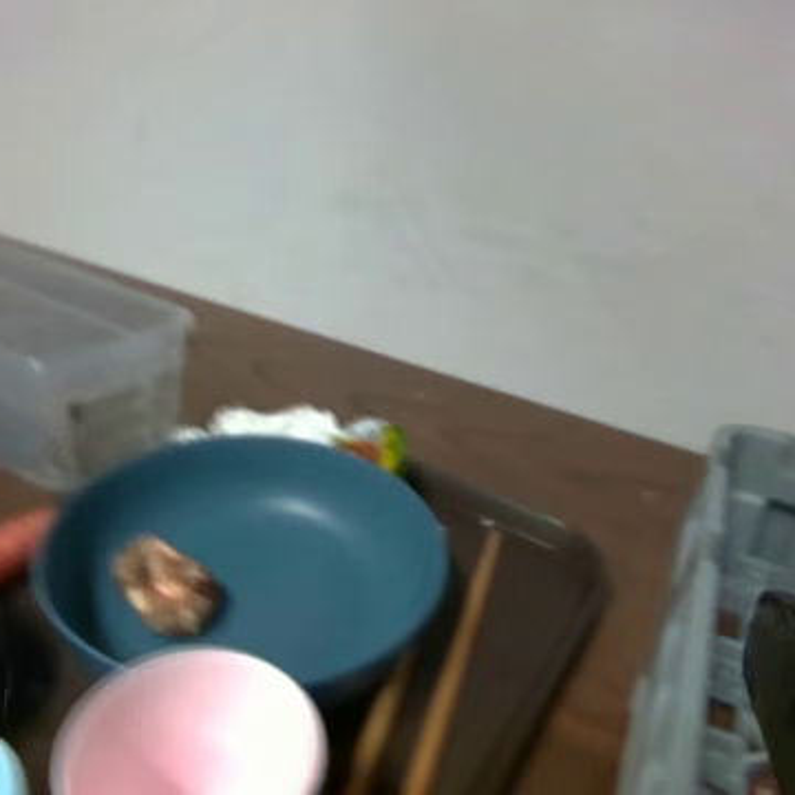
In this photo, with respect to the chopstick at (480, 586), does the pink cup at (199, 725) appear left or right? Left.
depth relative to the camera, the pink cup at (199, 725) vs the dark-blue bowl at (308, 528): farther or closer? Closer.
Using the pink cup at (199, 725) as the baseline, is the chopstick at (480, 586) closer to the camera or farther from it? Farther.
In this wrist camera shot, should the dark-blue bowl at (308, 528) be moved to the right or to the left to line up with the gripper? Right.
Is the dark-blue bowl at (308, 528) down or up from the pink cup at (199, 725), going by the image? Up.
